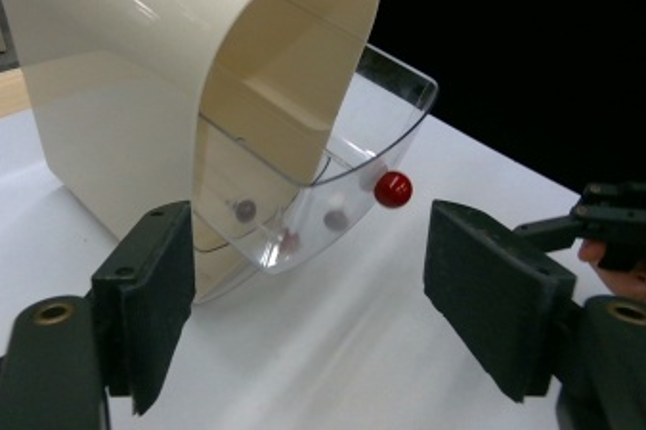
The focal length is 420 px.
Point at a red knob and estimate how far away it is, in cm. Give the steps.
Position in the image: (394, 186)
Edges: (380, 203), (406, 177)
Apparent size = √((406 − 380)² + (203 − 177)²) = 37 px
True size ≈ 1.6 cm
Distance = focal length × true size ÷ apparent size = 420 × 1.6 ÷ 37 = 18.2 cm
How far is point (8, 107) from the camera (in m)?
0.41
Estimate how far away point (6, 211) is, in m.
0.31
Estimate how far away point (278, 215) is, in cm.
15.8
